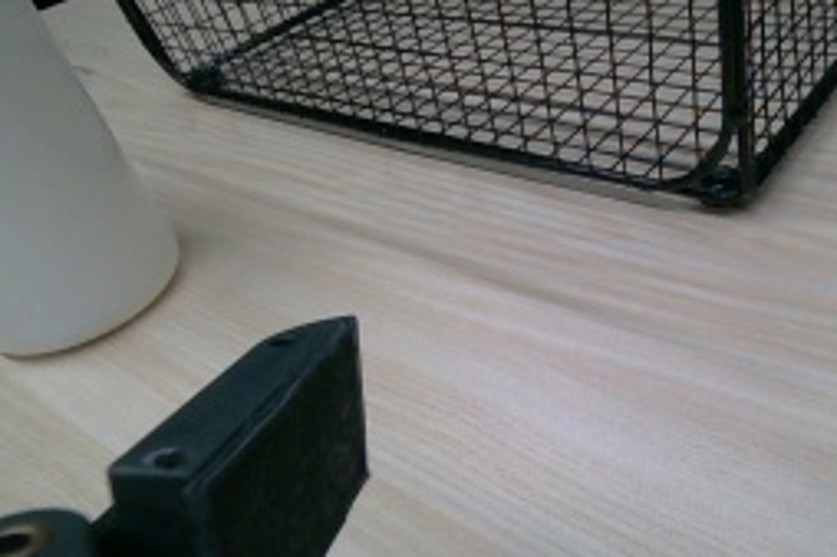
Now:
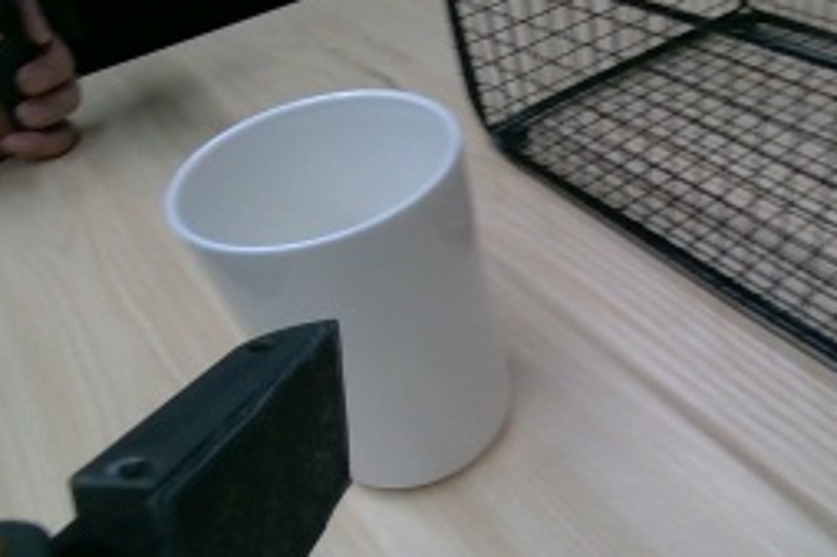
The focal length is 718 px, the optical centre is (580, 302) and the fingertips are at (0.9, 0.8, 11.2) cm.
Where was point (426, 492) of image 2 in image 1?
[92, 348]
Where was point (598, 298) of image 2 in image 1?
[274, 173]
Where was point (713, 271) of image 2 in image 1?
[396, 128]
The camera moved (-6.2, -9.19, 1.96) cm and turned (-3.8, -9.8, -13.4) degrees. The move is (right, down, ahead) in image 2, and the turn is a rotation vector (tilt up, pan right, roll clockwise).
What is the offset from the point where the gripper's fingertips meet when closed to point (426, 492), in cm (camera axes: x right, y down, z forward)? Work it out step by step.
In image 1: (92, 348)
Lens distortion: small
With the camera's turn undone = (92, 348) rotated by (3.8, 9.8, 13.4) degrees = (260, 208)
Disparity in y = 208 − 492 = -284 px
Pixels from centre = 208 − 302 = -94 px
Depth = (focal length × move down − pixels from centre × move ahead) ÷ disparity = (718 × (-9.19) − (-94) × 1.96) ÷ (-284) = (-6598.42 − (-184.24)) ÷ (-284) = -6414.18 ÷ (-284) = 22.6 cm
Right of the camera = (x − centre x) × depth ÷ focal length = (426 − 580) × 22.6 ÷ 718 = -4.8 cm
Down from the camera = (y − centre y) × depth ÷ focal length = (492 − 302) × 22.6 ÷ 718 = 6.0 cm
From the fingertips = (right, down, depth) − fingertips = (-4.8, 6.0, 22.6) − (0.9, 0.8, 11.2) = (-5.7, 5.2, 11.4) cm
Would the fingertips close on that exact spot? no
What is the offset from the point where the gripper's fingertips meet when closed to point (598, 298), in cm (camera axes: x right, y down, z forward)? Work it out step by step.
In image 1: (274, 173)
Lens distortion: small
With the camera's turn undone = (274, 173) rotated by (3.8, 9.8, 13.4) degrees = (447, 80)
Disparity in y = 80 − 298 = -218 px
Pixels from centre = 80 − 302 = -222 px
Depth = (focal length × move down − pixels from centre × move ahead) ÷ disparity = (718 × (-9.19) − (-222) × 1.96) ÷ (-218) = (-6598.42 − (-435.12)) ÷ (-218) = -6163.3 ÷ (-218) = 28.3 cm
Right of the camera = (x − centre x) × depth ÷ focal length = (598 − 580) × 28.3 ÷ 718 = 0.7 cm
Down from the camera = (y − centre y) × depth ÷ focal length = (298 − 302) × 28.3 ÷ 718 = -0.2 cm
From the fingertips = (right, down, depth) − fingertips = (0.7, -0.2, 28.3) − (0.9, 0.8, 11.2) = (-0.2, -1.0, 17.1) cm
Would the fingertips close on that exact spot? no
